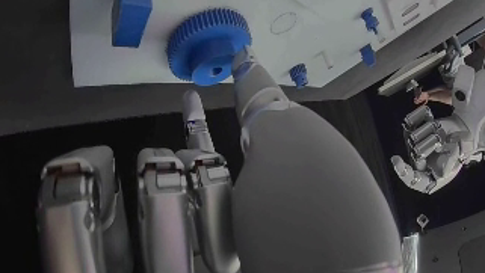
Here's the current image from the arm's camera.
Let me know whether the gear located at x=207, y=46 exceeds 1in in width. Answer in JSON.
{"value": true}
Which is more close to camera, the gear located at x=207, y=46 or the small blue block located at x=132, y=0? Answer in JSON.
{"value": "small blue block"}
